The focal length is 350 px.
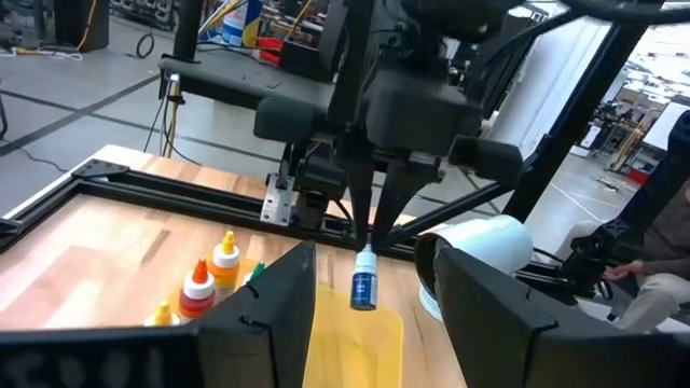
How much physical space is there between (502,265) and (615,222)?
0.406 meters

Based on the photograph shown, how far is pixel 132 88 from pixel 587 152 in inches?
221.21

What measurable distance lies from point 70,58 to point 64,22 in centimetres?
41.0

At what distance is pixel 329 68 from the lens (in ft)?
3.551

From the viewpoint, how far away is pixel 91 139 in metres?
2.257

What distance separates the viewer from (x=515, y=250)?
1.685 ft

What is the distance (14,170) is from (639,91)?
6094mm

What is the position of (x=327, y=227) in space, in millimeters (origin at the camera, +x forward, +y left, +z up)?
(649, 39, -57)

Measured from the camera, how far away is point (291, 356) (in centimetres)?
7.4

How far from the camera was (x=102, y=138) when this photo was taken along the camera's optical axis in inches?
91.18

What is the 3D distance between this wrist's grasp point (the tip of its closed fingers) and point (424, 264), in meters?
0.452

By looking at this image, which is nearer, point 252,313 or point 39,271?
point 252,313

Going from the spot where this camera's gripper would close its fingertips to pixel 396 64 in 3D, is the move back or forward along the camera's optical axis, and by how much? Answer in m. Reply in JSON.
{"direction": "forward", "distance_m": 0.114}

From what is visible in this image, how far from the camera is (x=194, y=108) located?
3221 millimetres

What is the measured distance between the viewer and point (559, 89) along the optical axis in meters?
3.571

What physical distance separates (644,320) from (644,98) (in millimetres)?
3857

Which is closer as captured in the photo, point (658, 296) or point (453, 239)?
point (453, 239)

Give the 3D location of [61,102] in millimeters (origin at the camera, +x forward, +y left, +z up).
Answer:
(2556, 2117, 699)

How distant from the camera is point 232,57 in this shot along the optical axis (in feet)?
3.330

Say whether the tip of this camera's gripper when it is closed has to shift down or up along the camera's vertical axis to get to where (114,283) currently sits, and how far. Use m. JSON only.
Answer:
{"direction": "down", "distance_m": 0.087}

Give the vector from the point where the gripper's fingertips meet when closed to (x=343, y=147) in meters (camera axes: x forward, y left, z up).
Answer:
(0.129, 0.013, 0.053)

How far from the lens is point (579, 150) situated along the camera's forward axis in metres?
5.067

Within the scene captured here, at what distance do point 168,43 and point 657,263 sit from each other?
18.174 feet

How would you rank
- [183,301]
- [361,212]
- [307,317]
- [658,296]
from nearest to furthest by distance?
[307,317] → [361,212] → [183,301] → [658,296]

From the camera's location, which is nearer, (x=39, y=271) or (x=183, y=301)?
(x=183, y=301)

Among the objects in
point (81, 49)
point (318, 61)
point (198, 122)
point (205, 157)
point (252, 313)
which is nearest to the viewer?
point (252, 313)

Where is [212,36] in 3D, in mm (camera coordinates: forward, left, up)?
(1049, 409, 488)
